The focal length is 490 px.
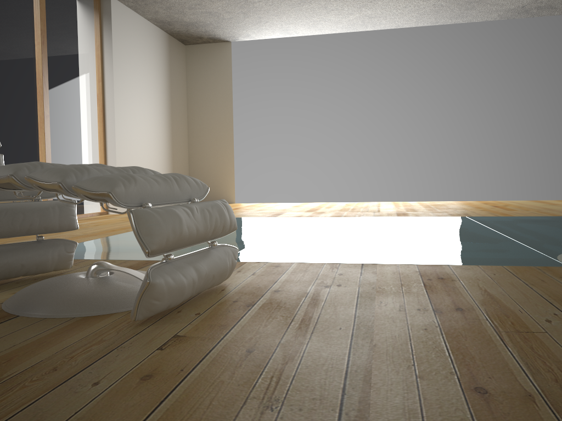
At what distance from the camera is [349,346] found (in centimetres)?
107

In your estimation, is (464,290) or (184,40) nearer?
(464,290)

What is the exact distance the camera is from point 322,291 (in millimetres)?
1579

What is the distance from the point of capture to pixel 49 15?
15.3 ft

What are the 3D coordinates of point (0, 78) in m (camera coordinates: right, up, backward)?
(-2.33, 0.97, -4.03)

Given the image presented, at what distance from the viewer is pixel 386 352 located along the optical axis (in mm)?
1027

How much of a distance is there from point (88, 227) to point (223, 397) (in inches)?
139

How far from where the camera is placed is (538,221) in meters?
3.70

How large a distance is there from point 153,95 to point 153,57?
0.49m

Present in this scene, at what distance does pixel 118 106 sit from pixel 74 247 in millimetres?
3917

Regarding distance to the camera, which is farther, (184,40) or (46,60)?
(184,40)

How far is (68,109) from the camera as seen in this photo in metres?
4.91

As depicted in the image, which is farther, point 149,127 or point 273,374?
point 149,127

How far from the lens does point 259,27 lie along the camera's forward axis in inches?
262

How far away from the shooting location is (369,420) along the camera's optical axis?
741 millimetres

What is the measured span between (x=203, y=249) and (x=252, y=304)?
26cm

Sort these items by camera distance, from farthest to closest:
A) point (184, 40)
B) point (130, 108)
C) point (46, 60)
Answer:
point (184, 40) → point (130, 108) → point (46, 60)

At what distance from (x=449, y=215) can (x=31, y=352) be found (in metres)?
3.94

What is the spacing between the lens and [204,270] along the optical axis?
1.47 meters

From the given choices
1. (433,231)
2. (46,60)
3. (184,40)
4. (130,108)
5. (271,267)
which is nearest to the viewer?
(271,267)

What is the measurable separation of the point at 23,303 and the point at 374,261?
1.35m

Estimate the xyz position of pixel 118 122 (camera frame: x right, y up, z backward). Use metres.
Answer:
(-1.86, 0.84, -5.55)

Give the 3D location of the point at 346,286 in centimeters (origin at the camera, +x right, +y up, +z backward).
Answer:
(22, -31, -165)
